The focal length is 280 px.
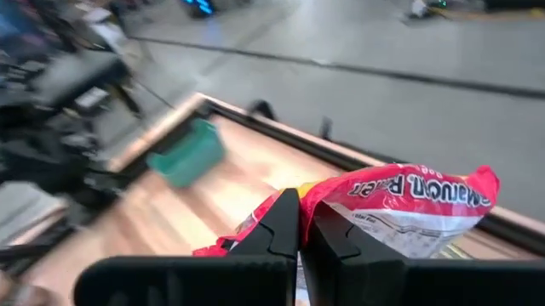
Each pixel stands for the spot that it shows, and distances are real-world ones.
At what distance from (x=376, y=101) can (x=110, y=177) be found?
1724 mm

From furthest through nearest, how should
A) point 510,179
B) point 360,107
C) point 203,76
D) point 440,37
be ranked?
point 203,76
point 440,37
point 360,107
point 510,179

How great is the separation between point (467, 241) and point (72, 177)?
0.714 metres

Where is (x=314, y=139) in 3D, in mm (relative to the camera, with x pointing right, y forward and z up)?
(84, 549, 28)

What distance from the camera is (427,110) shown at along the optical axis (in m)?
1.706

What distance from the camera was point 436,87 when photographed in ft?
5.976

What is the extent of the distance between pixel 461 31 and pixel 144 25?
17.307 ft

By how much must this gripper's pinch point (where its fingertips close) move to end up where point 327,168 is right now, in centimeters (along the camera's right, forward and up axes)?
(9.0, 39.6, -0.8)

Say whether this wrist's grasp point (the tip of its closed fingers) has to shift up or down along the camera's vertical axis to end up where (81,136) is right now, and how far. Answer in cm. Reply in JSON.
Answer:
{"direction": "up", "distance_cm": 4.8}

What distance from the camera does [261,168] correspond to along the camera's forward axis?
564 millimetres

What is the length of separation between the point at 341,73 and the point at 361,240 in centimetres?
240.3

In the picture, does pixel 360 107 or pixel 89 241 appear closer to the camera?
pixel 89 241

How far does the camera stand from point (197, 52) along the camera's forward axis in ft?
12.422

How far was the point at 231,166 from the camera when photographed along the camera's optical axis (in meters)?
0.598

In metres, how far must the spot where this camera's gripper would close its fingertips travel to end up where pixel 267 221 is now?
0.036

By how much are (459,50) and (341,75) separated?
0.848 metres

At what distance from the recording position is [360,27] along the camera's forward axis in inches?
108.66

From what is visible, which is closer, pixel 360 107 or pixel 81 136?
pixel 81 136

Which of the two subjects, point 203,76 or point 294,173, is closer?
point 294,173

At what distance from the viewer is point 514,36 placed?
6.279ft

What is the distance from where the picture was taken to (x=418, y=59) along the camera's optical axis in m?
2.088

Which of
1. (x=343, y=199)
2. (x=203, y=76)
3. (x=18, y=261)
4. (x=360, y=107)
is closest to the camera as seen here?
(x=343, y=199)

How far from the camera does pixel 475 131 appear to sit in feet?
4.889

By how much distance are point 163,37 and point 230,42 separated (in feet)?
6.053

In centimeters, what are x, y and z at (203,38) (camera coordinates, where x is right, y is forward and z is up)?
(-102.4, 413.1, 173.2)

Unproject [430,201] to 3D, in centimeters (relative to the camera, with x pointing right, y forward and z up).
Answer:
(6.5, 11.4, -2.0)

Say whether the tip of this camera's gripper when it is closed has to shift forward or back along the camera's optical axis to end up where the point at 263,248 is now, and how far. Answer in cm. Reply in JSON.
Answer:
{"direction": "back", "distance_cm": 4.8}
